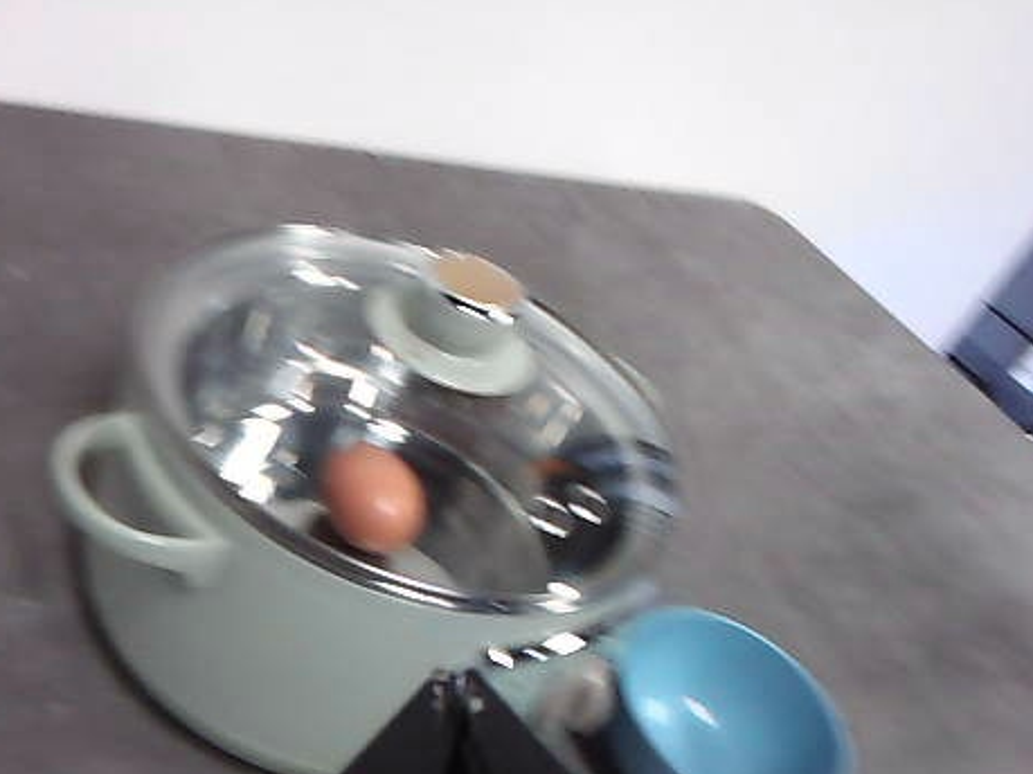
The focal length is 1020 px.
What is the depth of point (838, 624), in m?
0.651
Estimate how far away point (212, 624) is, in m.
0.364
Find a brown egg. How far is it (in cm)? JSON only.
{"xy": [376, 500], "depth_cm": 45.2}
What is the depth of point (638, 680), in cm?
51.0
